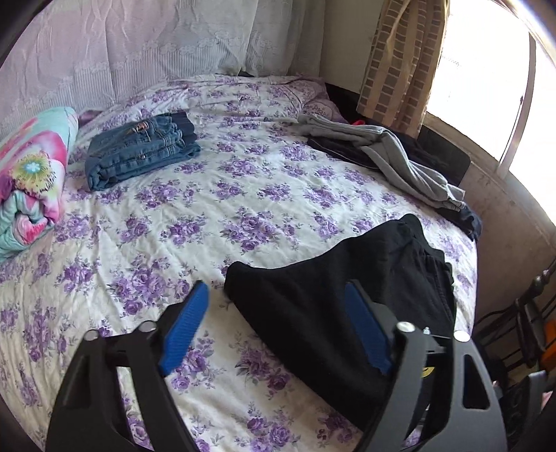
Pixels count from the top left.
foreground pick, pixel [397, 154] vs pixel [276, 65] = Pixel [397, 154]
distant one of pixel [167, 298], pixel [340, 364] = Pixel [167, 298]
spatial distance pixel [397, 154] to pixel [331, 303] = 466 millimetres
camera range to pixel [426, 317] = 187 millimetres
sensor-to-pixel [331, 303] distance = 210 millimetres
